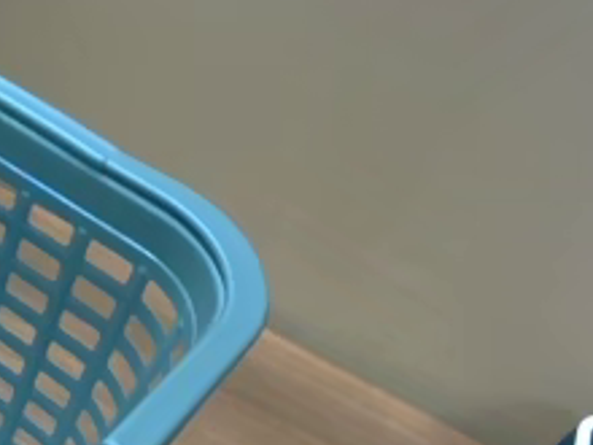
Camera-to-point 14,209 range?

roughly 41.7cm

Please tell me whether point 36,163 or point 316,141 is farther from the camera.

point 316,141

What depth does the camera see point 109,90 at?

roughly 74.9cm

Find the distance between point 400,235 and the camera.

roughly 75.2cm

How far away does point 373,125 sit from the point where this was shot?

roughly 71.5cm

Now find how far point 400,235 is from point 36,163.

roughly 40.4cm

Checking: how far is point 281,227 from my camera right now?

roughly 77.3cm

Distance of point 14,209 relative to point 316,141?

roughly 35.2cm

